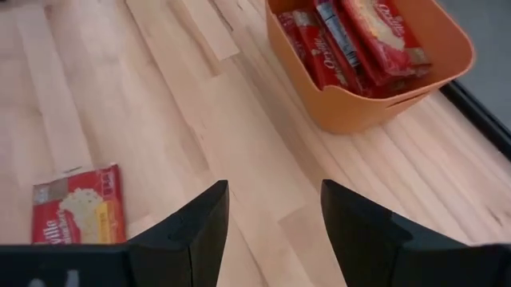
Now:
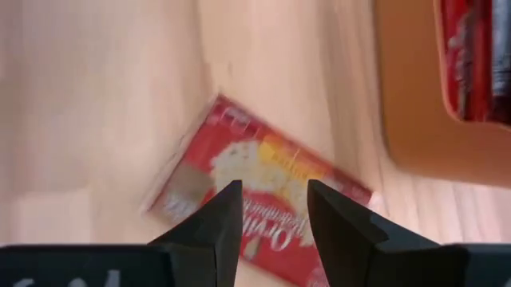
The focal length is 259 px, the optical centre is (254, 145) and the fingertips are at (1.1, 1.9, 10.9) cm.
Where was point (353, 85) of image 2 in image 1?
[281, 100]
